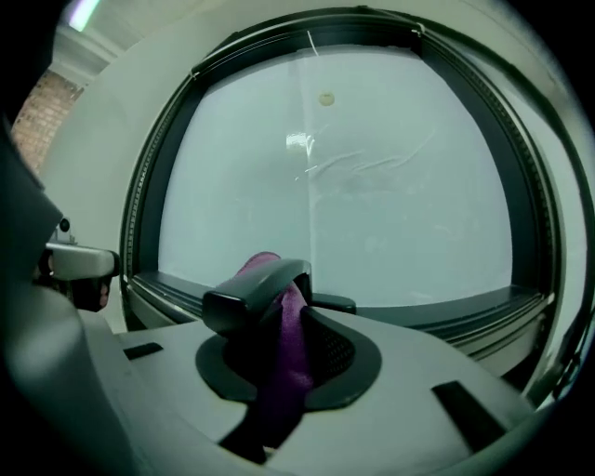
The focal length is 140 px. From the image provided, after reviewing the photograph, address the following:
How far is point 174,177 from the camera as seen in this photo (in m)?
0.295

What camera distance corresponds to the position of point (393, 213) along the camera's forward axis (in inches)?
6.32

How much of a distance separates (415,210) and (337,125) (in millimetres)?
176

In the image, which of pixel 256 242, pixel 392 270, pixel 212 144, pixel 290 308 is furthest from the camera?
pixel 212 144

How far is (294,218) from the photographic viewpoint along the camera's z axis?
7.64 inches

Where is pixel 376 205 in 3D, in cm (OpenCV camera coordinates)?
(10.2, -4.1, 16.7)

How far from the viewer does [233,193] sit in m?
0.227

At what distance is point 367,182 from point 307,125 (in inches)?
5.69

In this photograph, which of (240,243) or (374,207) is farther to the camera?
(240,243)

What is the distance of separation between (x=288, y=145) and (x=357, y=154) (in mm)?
111

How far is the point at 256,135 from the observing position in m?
0.230

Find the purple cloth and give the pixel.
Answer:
(284, 358)

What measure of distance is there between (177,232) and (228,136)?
246 millimetres

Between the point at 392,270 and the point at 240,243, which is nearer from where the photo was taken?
the point at 392,270

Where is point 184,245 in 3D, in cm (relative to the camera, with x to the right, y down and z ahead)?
(-24.1, 1.9, 25.1)

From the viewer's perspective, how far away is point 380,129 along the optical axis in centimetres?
17.1

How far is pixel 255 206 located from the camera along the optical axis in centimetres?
21.2

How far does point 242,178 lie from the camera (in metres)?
0.225
